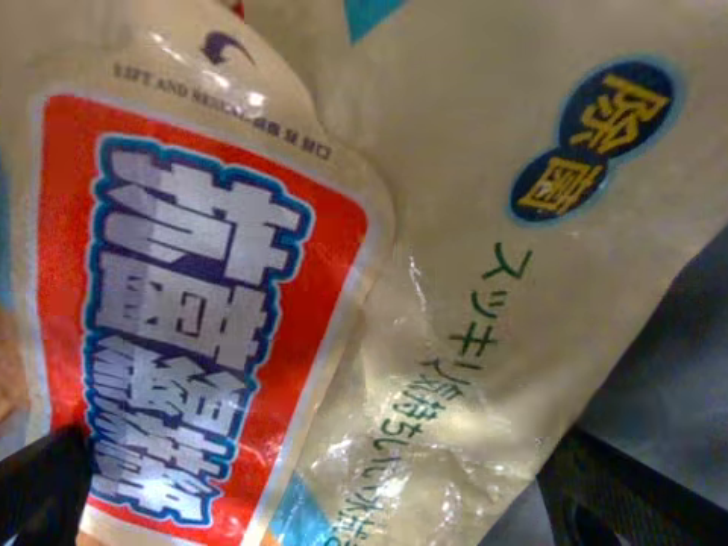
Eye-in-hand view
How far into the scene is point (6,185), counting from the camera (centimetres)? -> Close to 6.3cm.
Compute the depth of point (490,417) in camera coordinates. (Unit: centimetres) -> Approximately 8.2cm.
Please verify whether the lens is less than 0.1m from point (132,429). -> Yes
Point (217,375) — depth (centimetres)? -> Estimated at 7.6cm.
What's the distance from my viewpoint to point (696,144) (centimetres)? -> It's about 5.9cm away.
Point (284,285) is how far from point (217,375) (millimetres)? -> Around 20mm.
